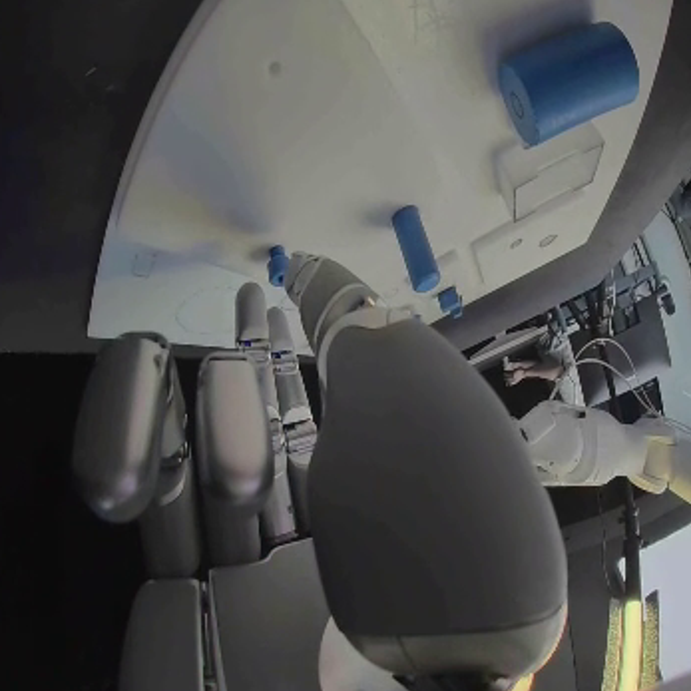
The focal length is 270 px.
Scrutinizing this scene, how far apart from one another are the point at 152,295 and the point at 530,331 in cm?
192.2

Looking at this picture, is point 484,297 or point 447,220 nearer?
point 447,220

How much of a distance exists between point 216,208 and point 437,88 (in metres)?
0.108

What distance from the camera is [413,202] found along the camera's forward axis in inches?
6.11

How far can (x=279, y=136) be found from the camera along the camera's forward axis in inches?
3.66

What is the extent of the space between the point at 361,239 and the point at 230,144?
0.324ft

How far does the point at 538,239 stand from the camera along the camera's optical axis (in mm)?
228

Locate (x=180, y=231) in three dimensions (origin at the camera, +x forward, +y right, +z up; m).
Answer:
(0.110, -0.078, 0.045)

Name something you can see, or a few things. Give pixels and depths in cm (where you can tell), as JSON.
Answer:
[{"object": "cylinder", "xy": [568, 82]}, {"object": "small blue peg", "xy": [279, 265], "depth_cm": 13.6}]

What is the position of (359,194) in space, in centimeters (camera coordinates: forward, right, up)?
(13.6, 0.7, 6.5)

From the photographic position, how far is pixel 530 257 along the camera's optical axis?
0.268 meters

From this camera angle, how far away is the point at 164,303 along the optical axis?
170 millimetres

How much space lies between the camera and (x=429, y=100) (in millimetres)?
101

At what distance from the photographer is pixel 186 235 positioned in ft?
0.371

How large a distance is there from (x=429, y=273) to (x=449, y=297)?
15.6 centimetres

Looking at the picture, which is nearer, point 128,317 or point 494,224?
point 128,317

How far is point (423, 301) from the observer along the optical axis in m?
0.303
